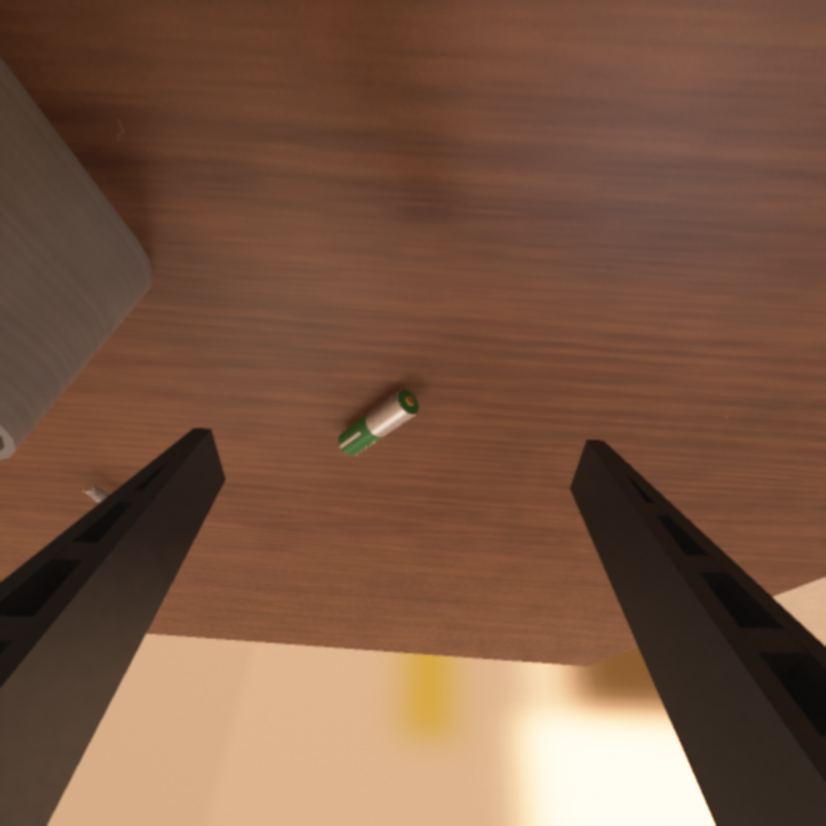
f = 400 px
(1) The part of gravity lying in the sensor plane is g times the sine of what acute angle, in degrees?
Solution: around 51 degrees
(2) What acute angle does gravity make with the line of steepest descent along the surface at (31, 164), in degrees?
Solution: around 0 degrees
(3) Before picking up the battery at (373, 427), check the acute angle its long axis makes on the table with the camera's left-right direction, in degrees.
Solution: around 49 degrees
